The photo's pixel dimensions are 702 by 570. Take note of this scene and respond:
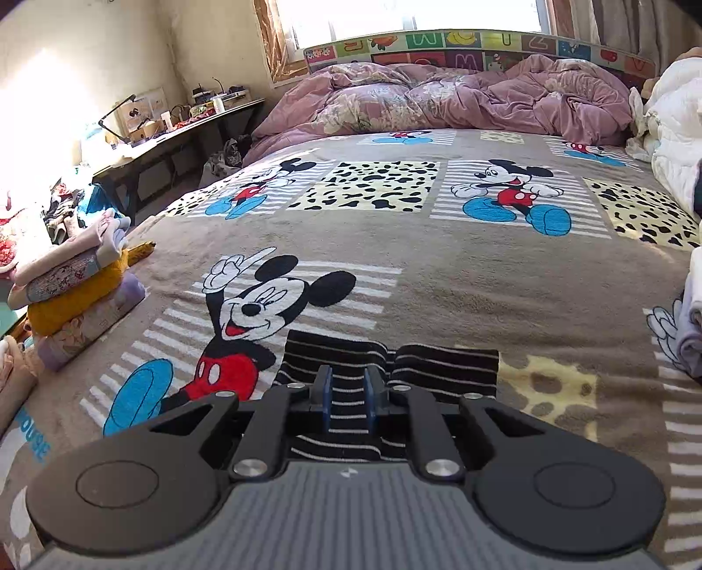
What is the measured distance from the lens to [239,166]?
1.485m

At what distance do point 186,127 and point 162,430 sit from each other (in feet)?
5.071

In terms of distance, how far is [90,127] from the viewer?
3.677ft

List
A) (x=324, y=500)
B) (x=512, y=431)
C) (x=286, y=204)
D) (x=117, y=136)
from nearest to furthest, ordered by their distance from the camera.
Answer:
(x=324, y=500)
(x=512, y=431)
(x=286, y=204)
(x=117, y=136)

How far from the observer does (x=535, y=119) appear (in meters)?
0.880

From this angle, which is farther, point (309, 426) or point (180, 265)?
point (180, 265)

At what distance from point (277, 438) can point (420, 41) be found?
1.588 metres

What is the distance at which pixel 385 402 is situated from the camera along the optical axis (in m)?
0.091

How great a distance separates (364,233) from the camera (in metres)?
0.482

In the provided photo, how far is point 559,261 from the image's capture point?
350 mm

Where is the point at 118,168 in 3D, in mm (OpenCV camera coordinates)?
(-981, -548, 1071)

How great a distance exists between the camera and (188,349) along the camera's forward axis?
345mm

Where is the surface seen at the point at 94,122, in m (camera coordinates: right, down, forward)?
(-1.315, -0.903, 1.133)

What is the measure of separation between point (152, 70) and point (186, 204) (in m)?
1.454

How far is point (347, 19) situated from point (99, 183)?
4.602ft

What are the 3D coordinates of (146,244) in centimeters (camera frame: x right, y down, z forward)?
(-41.3, -10.7, 57.7)

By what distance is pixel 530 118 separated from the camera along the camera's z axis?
0.886 metres

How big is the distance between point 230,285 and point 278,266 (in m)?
0.074

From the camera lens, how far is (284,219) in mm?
588

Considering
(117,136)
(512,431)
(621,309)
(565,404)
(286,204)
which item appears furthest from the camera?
(117,136)

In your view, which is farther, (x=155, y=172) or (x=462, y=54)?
(x=155, y=172)

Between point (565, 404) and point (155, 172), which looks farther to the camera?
point (155, 172)

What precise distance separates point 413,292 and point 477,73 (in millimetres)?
1268
